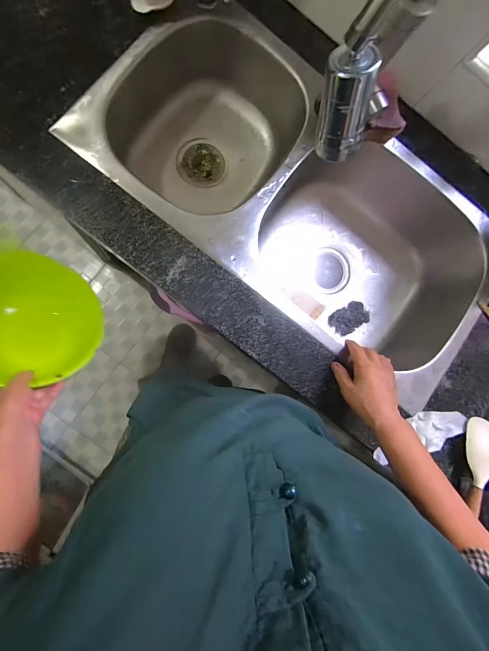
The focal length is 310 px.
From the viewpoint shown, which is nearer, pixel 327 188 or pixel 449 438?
pixel 449 438

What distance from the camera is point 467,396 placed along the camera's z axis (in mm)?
612

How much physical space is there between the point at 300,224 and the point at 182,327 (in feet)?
2.281

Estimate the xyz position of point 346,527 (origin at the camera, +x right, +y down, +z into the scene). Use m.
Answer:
(0.071, 0.143, 0.234)

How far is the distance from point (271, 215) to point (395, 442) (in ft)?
1.583

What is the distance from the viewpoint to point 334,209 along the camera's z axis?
2.461ft

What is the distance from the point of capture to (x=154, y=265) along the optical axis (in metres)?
0.490

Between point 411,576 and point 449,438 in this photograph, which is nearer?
point 411,576

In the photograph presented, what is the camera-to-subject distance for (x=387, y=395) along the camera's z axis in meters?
0.487

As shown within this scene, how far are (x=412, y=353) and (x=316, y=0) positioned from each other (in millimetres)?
713

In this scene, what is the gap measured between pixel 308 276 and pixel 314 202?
0.580 feet

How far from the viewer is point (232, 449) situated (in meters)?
0.279

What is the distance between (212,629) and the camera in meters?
0.177

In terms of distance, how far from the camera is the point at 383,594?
20.8 cm

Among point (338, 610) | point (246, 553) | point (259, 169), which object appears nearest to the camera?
point (338, 610)

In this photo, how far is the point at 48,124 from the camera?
0.464m

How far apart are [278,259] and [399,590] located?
0.587m

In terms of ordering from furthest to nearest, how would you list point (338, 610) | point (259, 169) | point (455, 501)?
1. point (259, 169)
2. point (455, 501)
3. point (338, 610)

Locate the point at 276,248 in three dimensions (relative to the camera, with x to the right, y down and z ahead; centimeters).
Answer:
(6.9, -17.8, 70.6)

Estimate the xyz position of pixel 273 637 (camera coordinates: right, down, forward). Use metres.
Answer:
(0.015, 0.171, 0.178)

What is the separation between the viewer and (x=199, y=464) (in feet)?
0.838

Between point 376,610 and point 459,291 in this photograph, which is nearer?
point 376,610

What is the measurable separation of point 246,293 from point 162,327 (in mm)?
809
